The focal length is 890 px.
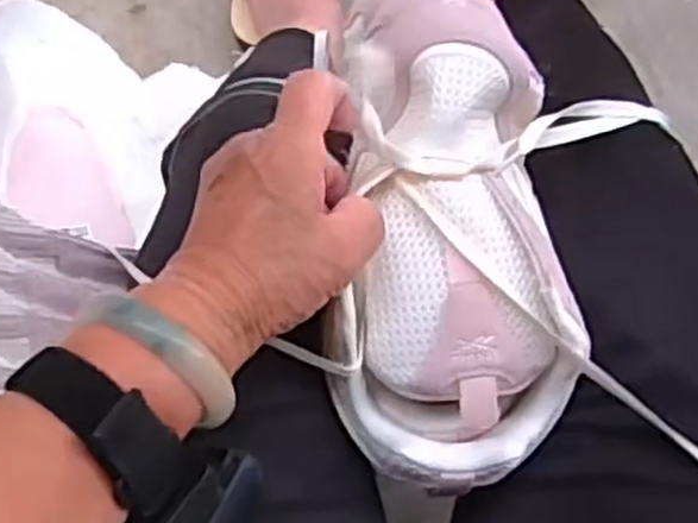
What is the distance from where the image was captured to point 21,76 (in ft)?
1.845

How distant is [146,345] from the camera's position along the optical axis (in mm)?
299

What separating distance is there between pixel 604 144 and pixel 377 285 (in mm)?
149

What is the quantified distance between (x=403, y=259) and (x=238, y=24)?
47.4cm

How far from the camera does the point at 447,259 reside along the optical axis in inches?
15.22

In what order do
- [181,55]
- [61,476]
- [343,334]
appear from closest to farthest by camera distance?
[61,476]
[343,334]
[181,55]

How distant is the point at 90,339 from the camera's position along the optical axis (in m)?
0.299

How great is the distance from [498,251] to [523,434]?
0.270 ft

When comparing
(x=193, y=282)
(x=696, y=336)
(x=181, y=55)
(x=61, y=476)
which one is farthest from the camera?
(x=181, y=55)

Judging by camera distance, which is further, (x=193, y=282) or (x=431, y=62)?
(x=431, y=62)

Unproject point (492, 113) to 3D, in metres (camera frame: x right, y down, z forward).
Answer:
(0.068, -0.070, 0.422)

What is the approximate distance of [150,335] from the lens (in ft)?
0.986

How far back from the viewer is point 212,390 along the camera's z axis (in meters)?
0.316

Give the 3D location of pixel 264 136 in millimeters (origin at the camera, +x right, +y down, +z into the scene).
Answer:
(-33, -48, 342)

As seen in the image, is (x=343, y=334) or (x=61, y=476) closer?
(x=61, y=476)

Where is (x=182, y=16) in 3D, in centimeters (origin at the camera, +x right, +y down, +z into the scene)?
(-15.8, -23.3, 83.8)

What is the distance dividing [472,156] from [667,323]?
0.125m

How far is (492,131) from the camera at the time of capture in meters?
0.423

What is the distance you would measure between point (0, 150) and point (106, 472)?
30.3cm

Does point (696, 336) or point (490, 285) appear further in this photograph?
point (696, 336)

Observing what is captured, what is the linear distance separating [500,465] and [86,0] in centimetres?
64.2

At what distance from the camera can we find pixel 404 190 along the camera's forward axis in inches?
15.45

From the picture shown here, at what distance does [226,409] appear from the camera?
0.323 meters
